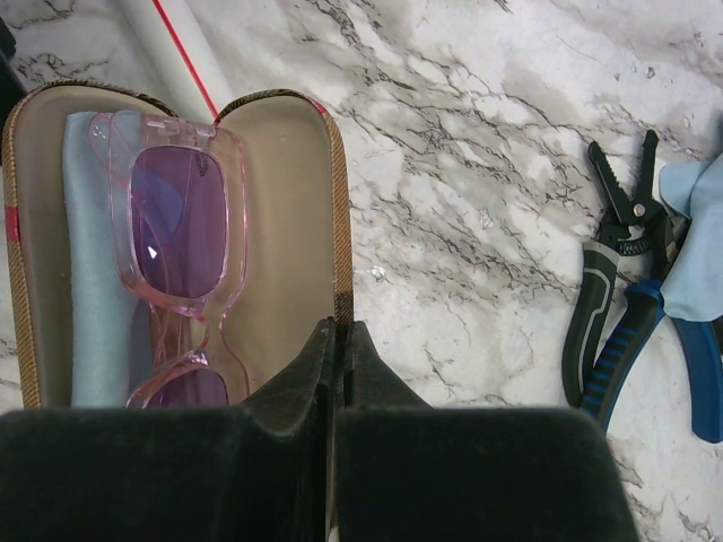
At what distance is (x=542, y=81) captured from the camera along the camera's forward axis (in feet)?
0.825

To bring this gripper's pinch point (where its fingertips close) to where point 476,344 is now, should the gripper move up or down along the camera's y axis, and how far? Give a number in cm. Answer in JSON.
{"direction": "down", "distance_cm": 2.1}

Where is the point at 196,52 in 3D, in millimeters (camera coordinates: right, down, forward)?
(-69, -91, 180)

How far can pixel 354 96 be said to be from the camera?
0.736 feet

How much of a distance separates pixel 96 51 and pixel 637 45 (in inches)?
11.70

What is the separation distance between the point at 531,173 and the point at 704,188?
0.122 metres

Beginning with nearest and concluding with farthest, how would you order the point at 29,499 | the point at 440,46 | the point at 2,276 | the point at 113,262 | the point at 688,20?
the point at 29,499, the point at 113,262, the point at 2,276, the point at 440,46, the point at 688,20

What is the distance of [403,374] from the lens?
0.241 meters

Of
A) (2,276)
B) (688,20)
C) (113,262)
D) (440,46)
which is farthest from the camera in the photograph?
(688,20)

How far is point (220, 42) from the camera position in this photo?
207 millimetres

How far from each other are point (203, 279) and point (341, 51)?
14.1 cm

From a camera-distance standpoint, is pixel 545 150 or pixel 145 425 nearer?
pixel 145 425

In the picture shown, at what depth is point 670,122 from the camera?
276 millimetres

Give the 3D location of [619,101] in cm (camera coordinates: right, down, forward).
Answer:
(15.5, -10.5, 26.6)

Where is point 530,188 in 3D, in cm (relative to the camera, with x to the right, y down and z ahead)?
(9.5, -4.9, 25.3)

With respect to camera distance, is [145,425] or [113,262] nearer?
[145,425]

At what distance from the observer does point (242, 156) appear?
161mm

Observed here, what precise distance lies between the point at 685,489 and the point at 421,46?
1.093 feet

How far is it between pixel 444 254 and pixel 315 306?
107 millimetres

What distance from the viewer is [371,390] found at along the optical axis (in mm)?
88

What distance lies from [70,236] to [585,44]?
281mm

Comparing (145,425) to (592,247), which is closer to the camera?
(145,425)

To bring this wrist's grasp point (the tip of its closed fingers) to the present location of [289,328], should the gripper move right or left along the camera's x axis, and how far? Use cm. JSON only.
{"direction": "left", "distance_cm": 2.2}

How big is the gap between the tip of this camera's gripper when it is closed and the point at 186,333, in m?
0.053

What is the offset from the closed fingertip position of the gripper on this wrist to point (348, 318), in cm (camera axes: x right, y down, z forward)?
(0.1, -0.5, -0.6)

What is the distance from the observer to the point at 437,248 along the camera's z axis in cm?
24.1

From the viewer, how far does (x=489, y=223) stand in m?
0.248
